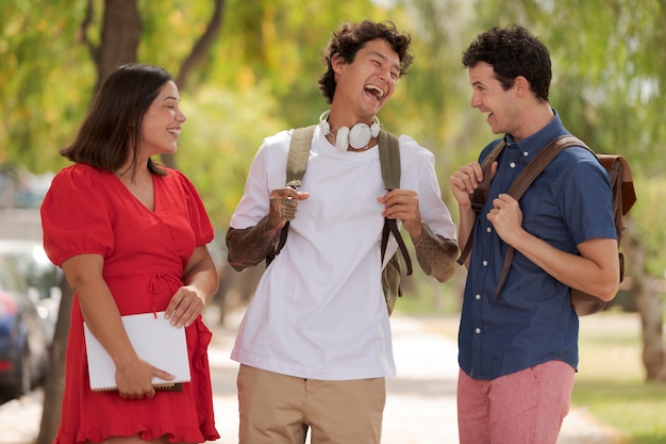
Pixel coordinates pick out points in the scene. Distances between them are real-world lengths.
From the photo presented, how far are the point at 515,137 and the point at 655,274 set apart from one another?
64.6ft

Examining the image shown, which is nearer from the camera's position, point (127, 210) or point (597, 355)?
point (127, 210)

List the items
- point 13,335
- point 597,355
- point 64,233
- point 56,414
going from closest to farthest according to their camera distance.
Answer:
point 64,233, point 56,414, point 13,335, point 597,355

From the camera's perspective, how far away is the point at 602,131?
15562 millimetres

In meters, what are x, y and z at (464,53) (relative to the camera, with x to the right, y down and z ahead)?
(0.52, -0.67, 4.86)

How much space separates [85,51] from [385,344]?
9.53 meters

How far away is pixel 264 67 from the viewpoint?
14.7 meters

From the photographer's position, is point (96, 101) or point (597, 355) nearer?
point (96, 101)

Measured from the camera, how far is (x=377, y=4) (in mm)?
18203

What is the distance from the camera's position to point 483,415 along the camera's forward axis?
471 centimetres

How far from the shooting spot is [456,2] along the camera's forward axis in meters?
19.5

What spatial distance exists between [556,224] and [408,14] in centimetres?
1550

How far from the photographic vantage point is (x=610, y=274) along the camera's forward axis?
4.41 metres

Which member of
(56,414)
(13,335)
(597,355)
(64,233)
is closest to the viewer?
(64,233)

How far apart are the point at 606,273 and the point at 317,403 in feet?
4.15

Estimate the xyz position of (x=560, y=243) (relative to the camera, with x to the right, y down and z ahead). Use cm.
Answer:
(85, 8, 458)

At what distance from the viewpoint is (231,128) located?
25938 millimetres

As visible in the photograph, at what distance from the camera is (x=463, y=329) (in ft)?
15.9

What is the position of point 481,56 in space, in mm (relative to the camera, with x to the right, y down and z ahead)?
(575, -639, 4758)

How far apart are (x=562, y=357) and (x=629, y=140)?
10.9 meters

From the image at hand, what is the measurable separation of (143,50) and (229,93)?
12.9 metres

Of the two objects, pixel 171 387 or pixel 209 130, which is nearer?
pixel 171 387

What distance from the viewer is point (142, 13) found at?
12.9 metres
